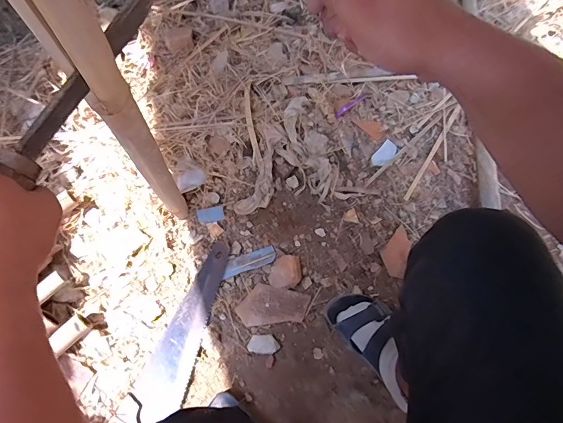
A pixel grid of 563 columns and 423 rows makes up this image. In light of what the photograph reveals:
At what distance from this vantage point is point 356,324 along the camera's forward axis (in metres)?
0.771

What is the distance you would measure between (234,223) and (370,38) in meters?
0.695

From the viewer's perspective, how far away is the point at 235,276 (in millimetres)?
862

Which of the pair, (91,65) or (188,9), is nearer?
(91,65)

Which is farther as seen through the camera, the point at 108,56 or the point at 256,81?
the point at 256,81

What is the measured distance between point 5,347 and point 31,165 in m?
0.146

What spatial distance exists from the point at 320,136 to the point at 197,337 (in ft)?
1.873

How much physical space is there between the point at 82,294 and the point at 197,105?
0.542 meters

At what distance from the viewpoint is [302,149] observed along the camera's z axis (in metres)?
0.986

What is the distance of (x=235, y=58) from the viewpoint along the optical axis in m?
1.085

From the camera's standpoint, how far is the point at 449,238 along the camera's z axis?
0.471 meters

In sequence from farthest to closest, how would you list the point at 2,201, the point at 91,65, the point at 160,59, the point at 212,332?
the point at 160,59 > the point at 212,332 > the point at 91,65 > the point at 2,201

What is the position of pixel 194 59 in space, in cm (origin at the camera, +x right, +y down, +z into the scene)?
(-24.6, -42.8, 107.2)

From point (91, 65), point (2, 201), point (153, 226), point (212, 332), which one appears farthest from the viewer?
point (153, 226)

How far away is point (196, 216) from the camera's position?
906mm

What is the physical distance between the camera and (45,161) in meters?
0.976

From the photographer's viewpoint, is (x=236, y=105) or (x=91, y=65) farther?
(x=236, y=105)

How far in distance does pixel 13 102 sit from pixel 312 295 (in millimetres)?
978

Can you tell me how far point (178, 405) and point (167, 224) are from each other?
388 millimetres

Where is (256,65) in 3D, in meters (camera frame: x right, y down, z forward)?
(-0.069, -0.408, 1.061)

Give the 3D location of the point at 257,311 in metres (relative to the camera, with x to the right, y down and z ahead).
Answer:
(-0.052, 0.218, 0.831)

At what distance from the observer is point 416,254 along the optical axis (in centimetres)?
47.1

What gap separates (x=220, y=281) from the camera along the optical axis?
0.850m
